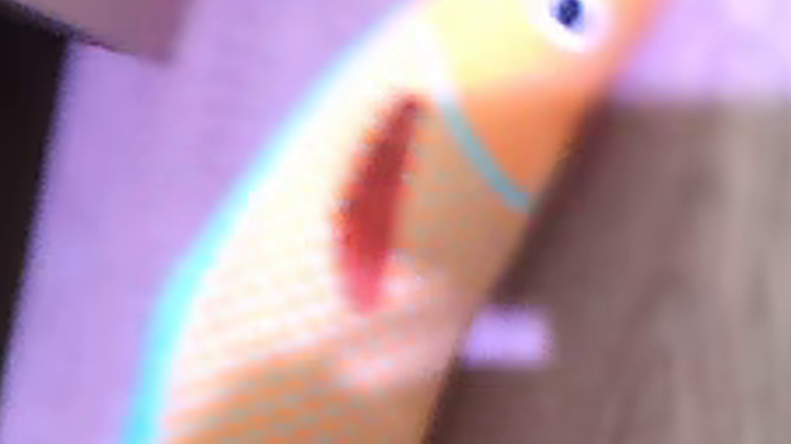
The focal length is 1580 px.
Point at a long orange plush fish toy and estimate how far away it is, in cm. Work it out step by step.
Location: (309, 323)
Edge pixels: (170, 285), (430, 407)
Apparent size = sqrt((430 - 170)^2 + (407 - 285)^2) = 287 px
Physical size: about 5.0 cm
Distance = focal length * physical size / apparent size = 1580 * 5.0 / 287 = 27.5 cm
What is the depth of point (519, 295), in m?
0.304
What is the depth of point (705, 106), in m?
0.294
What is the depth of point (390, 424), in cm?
27.3
